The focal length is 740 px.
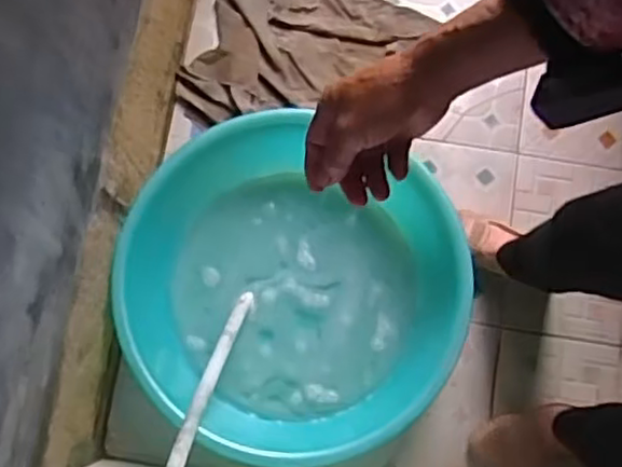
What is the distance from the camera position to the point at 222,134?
3.634ft

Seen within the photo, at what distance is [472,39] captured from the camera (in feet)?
1.443

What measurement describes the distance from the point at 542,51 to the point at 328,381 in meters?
0.829

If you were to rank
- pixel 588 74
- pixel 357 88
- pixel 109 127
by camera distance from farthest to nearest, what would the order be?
pixel 109 127 → pixel 357 88 → pixel 588 74

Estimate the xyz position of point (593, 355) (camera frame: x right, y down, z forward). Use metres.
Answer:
(0.464, 0.200, 1.213)

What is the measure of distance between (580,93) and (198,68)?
3.170 ft

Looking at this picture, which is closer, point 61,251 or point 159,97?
point 61,251

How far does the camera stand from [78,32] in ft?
2.765

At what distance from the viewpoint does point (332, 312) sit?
1.204 m

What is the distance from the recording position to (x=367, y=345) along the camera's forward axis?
1.194 metres

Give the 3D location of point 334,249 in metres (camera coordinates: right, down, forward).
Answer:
(0.039, 0.027, 1.220)

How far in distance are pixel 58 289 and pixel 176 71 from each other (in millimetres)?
534

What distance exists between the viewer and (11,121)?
726 mm

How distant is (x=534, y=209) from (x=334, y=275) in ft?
1.202

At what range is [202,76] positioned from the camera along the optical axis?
1305 millimetres

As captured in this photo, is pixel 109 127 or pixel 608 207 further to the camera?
pixel 109 127

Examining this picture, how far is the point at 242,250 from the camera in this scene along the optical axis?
4.017 feet

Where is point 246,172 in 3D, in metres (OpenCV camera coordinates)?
(-0.104, -0.099, 1.183)

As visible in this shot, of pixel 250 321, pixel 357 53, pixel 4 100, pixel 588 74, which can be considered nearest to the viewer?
pixel 588 74

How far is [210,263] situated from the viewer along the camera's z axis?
47.87 inches

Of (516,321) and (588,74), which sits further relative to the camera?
(516,321)

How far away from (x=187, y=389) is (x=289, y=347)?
0.586ft

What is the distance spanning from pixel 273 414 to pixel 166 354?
19.7 cm
